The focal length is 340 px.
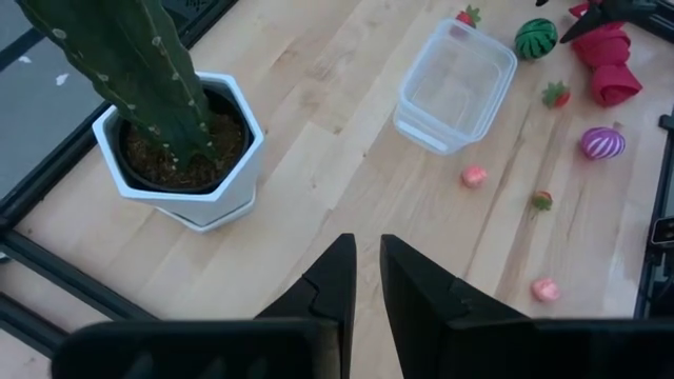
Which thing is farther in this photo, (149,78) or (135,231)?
(135,231)

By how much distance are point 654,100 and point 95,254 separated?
88.3 centimetres

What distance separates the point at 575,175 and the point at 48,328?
0.699m

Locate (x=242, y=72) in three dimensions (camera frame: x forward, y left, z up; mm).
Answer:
(489, 139, 174)

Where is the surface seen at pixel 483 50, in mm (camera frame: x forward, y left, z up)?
(492, -210, 208)

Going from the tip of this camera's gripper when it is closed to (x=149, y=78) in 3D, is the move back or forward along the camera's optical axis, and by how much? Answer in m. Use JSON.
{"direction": "forward", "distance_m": 0.095}

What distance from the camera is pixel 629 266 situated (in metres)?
0.475

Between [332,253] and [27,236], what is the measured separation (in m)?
0.455

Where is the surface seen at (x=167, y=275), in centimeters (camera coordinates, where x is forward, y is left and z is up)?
(38.8, 19.7, -9.4)

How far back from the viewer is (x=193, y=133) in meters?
0.268

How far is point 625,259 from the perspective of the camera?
478 mm

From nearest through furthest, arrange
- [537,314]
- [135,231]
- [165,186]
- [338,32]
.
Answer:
[165,186], [135,231], [537,314], [338,32]

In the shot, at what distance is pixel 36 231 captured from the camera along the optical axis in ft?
1.256

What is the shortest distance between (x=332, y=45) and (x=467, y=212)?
0.321m

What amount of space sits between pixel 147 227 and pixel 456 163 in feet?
1.356

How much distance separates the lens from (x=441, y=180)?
478mm

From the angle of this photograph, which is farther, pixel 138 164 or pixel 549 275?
pixel 549 275

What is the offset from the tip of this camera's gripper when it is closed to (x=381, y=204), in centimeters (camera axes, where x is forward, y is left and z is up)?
(34.4, -4.6, 0.3)

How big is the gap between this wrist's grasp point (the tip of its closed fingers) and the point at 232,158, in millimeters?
241

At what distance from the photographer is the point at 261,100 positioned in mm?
478

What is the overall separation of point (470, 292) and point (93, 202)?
46.2cm

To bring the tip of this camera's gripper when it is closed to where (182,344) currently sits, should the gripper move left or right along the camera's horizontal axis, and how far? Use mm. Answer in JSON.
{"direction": "left", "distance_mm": 27}

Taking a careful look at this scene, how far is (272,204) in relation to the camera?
1.419ft

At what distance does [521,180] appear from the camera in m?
0.496

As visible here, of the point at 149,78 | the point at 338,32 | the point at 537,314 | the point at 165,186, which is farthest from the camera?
the point at 338,32

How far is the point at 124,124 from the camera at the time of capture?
0.980 ft

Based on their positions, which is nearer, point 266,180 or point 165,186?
point 165,186
